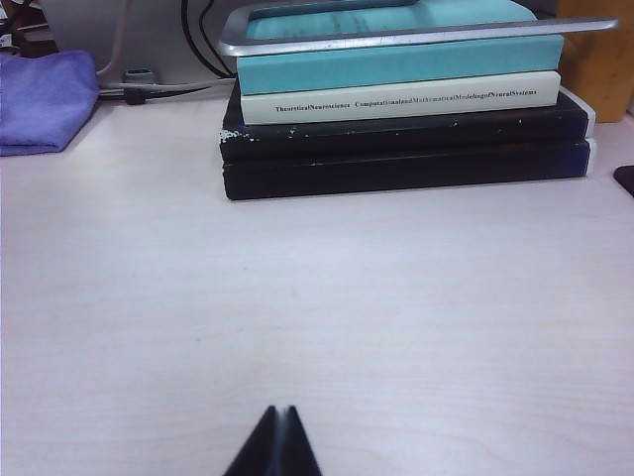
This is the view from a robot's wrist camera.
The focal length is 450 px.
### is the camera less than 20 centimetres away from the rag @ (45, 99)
No

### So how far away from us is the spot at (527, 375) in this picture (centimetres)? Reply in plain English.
Looks like 22.6 centimetres.

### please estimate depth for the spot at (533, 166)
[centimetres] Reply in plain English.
The spot at (533, 166) sits about 35.9 centimetres away.

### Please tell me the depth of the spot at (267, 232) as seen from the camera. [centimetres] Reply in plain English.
I'd estimate 33.0 centimetres.

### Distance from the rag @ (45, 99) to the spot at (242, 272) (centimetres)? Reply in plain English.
About 37.3 centimetres.

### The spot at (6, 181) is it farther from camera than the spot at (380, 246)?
Yes

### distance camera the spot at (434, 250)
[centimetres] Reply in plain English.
That's 30.4 centimetres.

